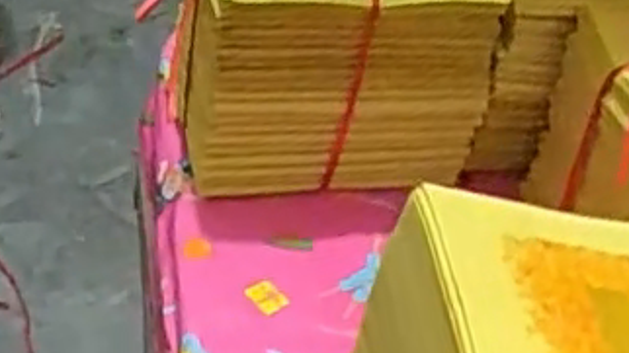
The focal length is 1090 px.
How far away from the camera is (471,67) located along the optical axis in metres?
0.62

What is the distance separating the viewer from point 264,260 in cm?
60.4

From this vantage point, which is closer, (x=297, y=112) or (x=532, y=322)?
(x=532, y=322)

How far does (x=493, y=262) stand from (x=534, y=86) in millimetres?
283

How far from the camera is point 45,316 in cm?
152.4

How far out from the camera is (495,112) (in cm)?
65.2

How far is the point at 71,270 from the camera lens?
1604mm

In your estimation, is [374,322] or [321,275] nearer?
[374,322]

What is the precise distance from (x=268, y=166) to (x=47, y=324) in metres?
0.98

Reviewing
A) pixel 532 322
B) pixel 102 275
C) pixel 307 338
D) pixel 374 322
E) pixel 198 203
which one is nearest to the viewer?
pixel 532 322

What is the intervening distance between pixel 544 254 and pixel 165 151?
13.00 inches

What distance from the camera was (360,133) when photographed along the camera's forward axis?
63.4 centimetres

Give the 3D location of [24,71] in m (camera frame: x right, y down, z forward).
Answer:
(-0.506, -0.185, 1.870)

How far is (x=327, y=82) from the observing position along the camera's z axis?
604 mm

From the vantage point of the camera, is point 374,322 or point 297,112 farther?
point 297,112

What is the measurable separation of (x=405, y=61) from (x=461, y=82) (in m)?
0.04

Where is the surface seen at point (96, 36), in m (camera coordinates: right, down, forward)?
(-0.415, -0.269, 2.056)

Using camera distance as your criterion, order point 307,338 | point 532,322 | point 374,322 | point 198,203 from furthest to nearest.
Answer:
point 198,203, point 307,338, point 374,322, point 532,322

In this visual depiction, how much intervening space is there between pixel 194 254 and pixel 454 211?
235 mm

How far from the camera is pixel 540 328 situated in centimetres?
36.2

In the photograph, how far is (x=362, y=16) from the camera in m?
0.58

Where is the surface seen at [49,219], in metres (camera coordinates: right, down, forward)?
(-0.409, 0.066, 1.658)
